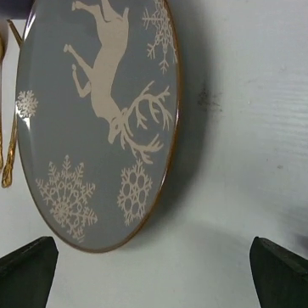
depth reading for the plate at (x=103, y=122) = 9.8 inches
lateral correction for the plate at (x=103, y=122) = Left
